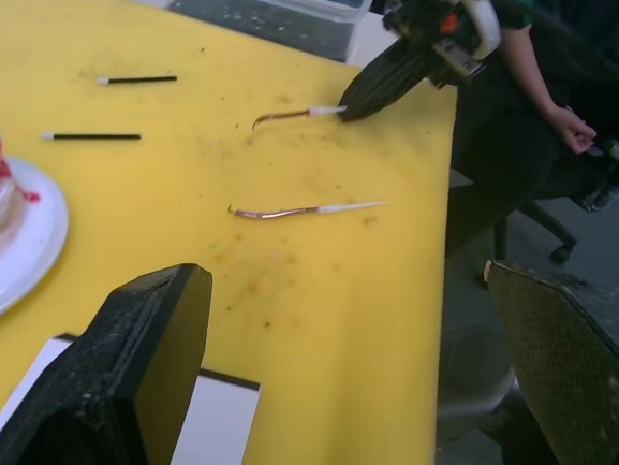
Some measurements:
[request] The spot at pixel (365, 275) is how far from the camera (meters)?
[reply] roughly 0.226 meters
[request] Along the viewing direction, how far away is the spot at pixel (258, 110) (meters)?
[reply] roughly 0.318 meters
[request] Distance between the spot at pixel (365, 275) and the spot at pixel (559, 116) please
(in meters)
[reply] roughly 0.874 meters
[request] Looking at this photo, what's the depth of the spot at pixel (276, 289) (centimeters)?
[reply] roughly 20.9 centimeters
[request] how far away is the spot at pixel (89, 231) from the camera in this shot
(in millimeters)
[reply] roughly 211 millimeters
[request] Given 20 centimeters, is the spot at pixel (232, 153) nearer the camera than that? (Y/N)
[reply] N
